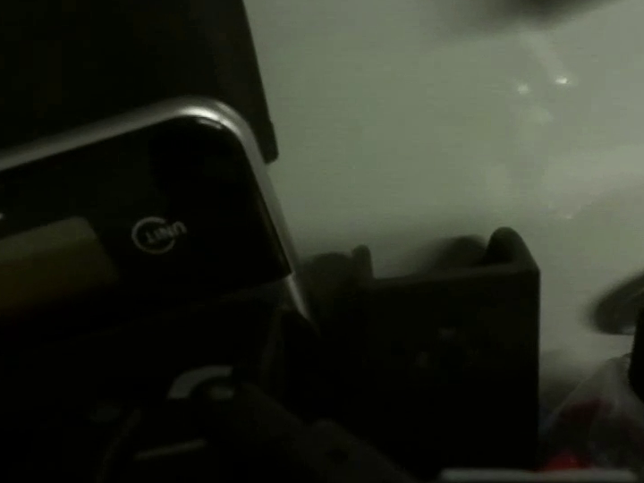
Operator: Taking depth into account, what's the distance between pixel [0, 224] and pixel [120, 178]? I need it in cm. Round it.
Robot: 3 cm
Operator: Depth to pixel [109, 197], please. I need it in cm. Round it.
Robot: 16 cm
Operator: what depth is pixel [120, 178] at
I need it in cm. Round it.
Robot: 16 cm
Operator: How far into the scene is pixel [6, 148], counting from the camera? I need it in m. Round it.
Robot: 0.16 m
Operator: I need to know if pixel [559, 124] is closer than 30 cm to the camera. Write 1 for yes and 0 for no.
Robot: 1
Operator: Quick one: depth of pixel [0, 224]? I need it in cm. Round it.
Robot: 16 cm
